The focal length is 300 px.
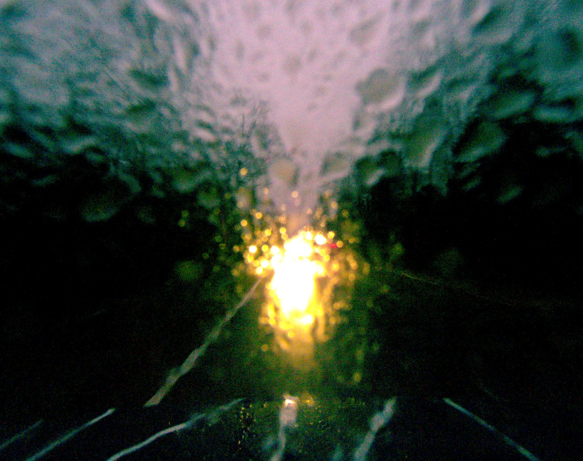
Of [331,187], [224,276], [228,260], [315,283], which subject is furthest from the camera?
[331,187]

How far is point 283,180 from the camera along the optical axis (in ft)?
147

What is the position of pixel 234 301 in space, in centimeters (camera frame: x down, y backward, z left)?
(214, -898, 171)

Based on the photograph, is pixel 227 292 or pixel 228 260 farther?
pixel 228 260

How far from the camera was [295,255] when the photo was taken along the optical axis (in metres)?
27.4

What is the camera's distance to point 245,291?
35.9ft

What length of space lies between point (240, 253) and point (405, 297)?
43790 millimetres

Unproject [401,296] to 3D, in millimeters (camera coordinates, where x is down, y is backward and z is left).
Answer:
(2011, -9130, -3373)

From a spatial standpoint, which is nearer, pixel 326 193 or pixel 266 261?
pixel 266 261

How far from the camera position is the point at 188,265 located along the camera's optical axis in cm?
2296

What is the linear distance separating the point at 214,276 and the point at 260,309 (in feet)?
32.8

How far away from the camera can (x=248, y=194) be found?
35.1m

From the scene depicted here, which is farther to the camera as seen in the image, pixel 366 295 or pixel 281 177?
pixel 281 177

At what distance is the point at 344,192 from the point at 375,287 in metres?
62.8

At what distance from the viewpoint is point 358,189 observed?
73.1m

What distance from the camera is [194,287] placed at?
1260 centimetres

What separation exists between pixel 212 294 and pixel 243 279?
417cm

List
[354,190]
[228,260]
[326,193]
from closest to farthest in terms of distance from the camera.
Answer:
[228,260] → [326,193] → [354,190]

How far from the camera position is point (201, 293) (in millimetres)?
10905

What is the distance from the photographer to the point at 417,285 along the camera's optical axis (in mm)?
11506

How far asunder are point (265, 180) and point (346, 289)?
6071 cm

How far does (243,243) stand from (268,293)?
2250 inches

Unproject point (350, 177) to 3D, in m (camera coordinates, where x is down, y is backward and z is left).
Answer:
(-10.37, -60.07, -11.57)
